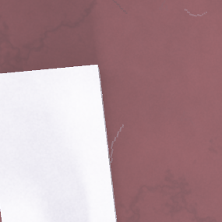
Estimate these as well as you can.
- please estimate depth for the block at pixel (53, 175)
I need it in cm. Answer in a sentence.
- The depth is 15 cm.
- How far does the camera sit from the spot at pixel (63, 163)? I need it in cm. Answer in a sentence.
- I'd say 15 cm.
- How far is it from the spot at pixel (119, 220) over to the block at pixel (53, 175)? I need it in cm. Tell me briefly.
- 4 cm or so.
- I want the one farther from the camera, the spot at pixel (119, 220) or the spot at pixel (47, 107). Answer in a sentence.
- That would be the spot at pixel (119, 220).
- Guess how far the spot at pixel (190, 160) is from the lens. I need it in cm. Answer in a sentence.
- It's 17 cm away.
